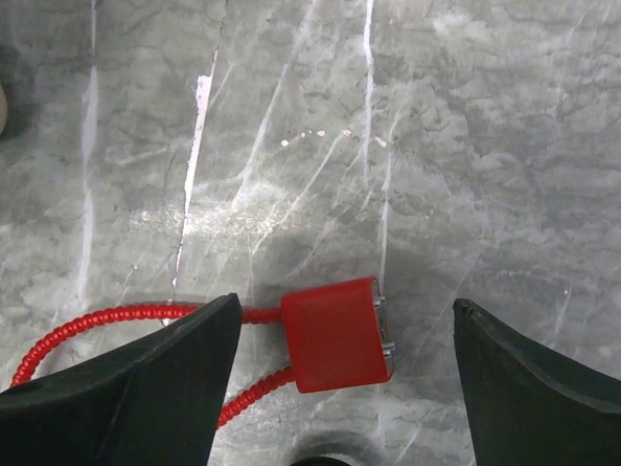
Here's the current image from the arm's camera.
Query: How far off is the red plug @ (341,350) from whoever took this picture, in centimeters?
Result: 14.4 cm
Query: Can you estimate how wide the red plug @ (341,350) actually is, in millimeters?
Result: 32 mm
